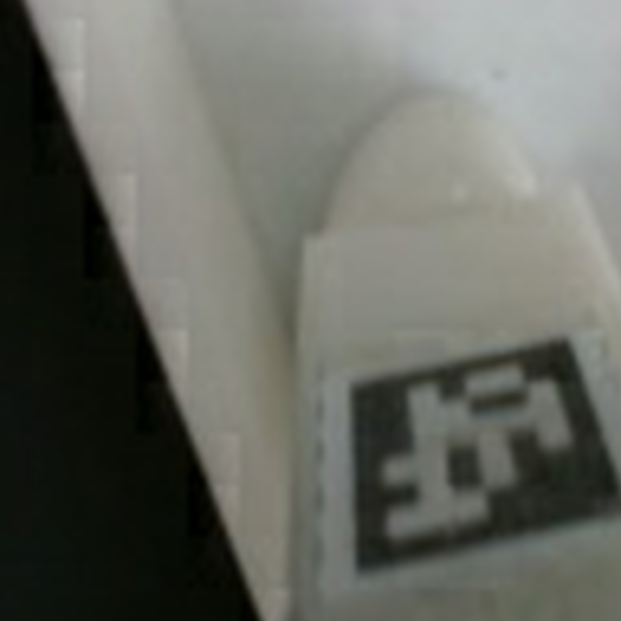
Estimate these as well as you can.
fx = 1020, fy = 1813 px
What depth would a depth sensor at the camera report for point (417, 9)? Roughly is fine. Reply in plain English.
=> Point (417, 9) has a depth from the camera of 5 in.
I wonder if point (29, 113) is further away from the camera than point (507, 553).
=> yes
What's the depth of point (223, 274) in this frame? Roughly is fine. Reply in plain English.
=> Judging by eye, point (223, 274) is 5 in from the camera.
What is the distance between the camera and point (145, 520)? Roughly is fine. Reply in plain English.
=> Along the camera's viewing axis, point (145, 520) is 6 in out.
